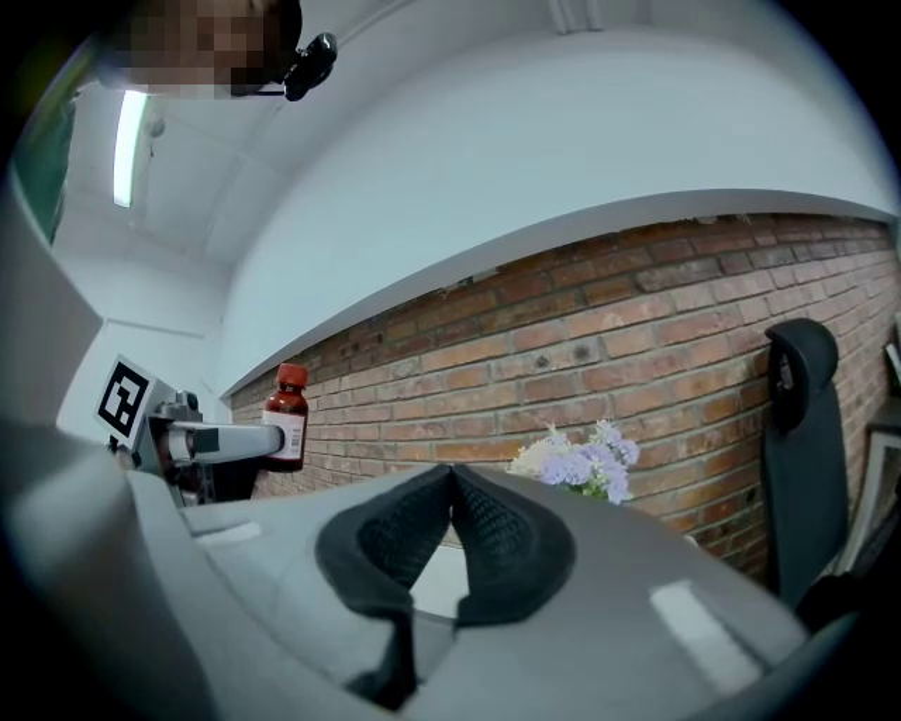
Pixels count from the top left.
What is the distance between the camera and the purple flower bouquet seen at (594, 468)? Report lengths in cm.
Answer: 24.7
